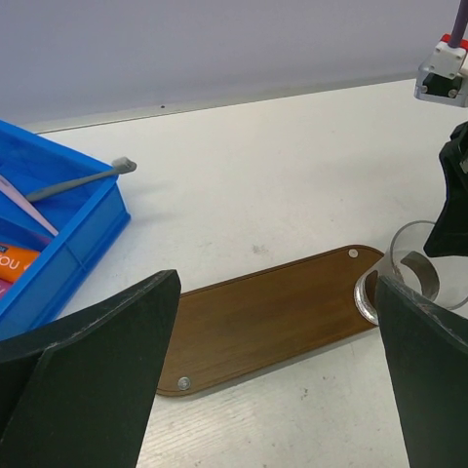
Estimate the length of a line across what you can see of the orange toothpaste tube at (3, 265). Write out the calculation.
Physical size ≈ 3.7 cm
Edges: (0, 278), (9, 244)
Size in pixels = √((9 − 0)² + (278 − 244)²) = 35 px
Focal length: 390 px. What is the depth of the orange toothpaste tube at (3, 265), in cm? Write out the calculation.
Distance from the camera = focal length × physical size ÷ size in pixels = 390 × 3.7 ÷ 35 = 41.2 cm
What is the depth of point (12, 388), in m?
0.06
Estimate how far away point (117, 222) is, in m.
0.45
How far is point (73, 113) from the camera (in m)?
0.57
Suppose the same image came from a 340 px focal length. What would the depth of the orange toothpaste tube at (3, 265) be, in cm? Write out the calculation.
Distance from the camera = focal length × physical size ÷ size in pixels = 340 × 3.7 ÷ 35 = 35.9 cm
